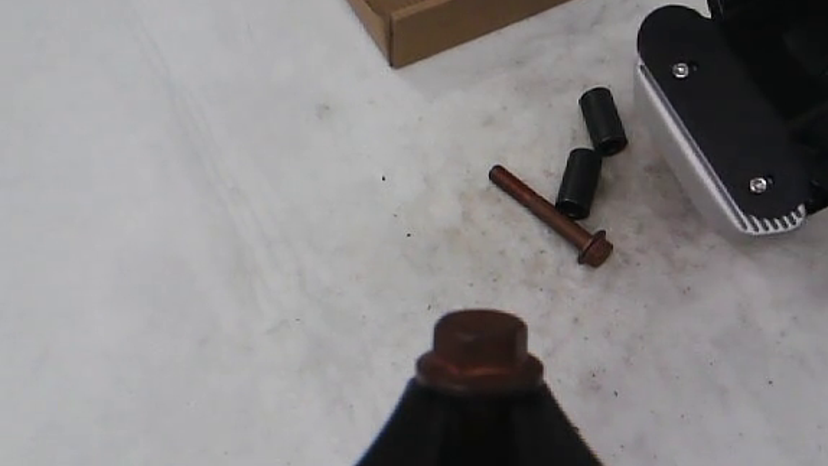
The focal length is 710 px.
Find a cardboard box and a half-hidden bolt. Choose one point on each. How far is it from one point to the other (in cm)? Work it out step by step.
Cardboard box: at (421, 7), depth ≈ 37.1 cm
Half-hidden bolt: at (595, 250), depth ≈ 33.6 cm
Gap in the image plane ≈ 15.0 cm
Depth gap = 37.1 - 33.6 = 3.5 cm
Straight-line distance = √(gap in the image plane² + depth gap²) = √(15.0² + 3.5²) = 15.4 cm
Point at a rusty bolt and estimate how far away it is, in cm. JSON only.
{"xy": [479, 358], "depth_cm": 10.3}
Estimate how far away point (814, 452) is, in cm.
31.0
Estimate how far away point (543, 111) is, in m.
0.39
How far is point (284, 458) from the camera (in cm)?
29.7
